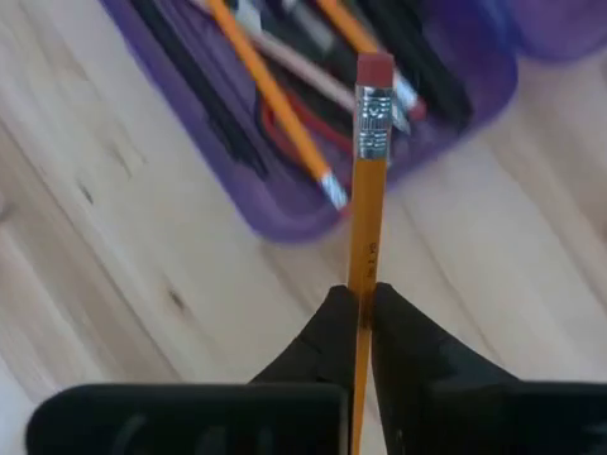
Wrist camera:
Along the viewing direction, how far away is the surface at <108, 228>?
0.23 metres
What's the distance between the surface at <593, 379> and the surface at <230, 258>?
0.20 metres
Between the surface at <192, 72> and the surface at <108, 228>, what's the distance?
0.10 metres
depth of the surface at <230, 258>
0.22 metres
